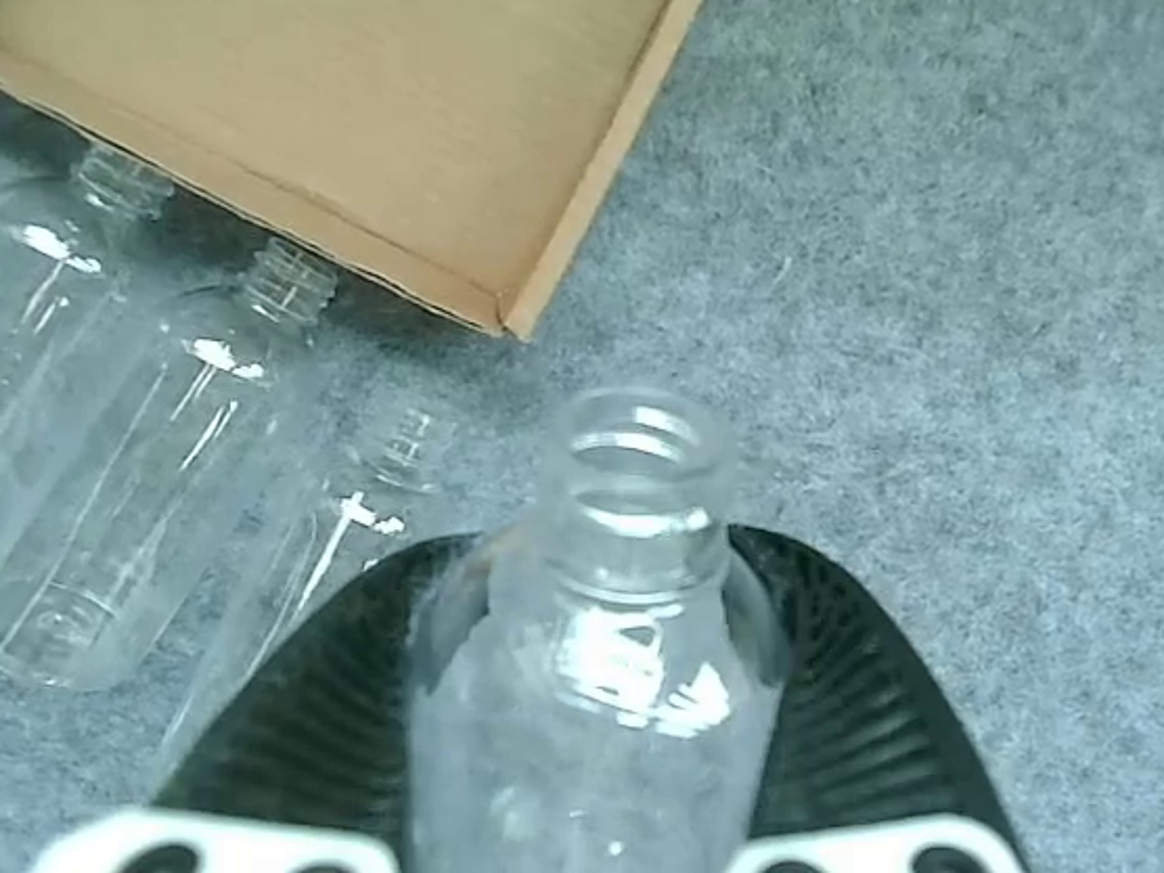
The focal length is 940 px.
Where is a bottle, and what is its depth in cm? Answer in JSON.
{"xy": [101, 570], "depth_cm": 24.6}
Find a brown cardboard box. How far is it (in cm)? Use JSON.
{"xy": [398, 63], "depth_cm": 22.9}
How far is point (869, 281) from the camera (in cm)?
24.2
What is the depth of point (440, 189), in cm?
23.3
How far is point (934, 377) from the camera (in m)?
0.247
